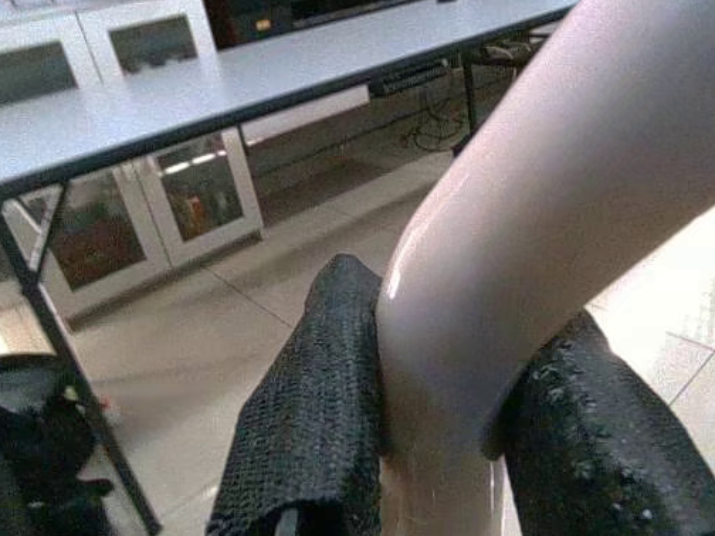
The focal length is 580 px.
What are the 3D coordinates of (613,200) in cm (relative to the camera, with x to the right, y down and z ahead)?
(2.7, -0.7, 5.9)

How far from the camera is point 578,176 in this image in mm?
59

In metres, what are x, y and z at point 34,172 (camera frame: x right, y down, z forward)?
(-0.398, -0.119, 0.721)

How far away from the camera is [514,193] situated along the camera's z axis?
62 millimetres

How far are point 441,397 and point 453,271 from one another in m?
0.017

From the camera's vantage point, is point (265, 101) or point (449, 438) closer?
point (449, 438)

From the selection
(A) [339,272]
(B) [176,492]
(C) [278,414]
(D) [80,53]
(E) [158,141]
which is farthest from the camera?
(D) [80,53]

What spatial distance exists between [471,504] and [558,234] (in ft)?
0.156

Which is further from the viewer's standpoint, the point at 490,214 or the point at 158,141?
the point at 158,141

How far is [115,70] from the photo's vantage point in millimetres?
1438

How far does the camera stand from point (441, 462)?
79 mm

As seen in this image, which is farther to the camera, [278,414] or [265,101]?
[265,101]

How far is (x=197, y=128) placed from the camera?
2.635ft

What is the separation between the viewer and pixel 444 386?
0.071m

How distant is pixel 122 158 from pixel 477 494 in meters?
0.778

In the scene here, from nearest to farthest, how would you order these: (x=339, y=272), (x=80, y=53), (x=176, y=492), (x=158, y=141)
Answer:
(x=339, y=272) < (x=158, y=141) < (x=176, y=492) < (x=80, y=53)

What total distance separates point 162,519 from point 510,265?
109.8 centimetres

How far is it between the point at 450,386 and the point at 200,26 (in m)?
1.658

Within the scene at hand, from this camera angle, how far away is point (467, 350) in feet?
0.225

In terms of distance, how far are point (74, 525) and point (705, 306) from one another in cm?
125.4

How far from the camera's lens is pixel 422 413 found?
0.074 m

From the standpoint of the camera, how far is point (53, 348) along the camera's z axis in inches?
31.70

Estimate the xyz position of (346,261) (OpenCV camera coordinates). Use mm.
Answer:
(-2, -1, 93)
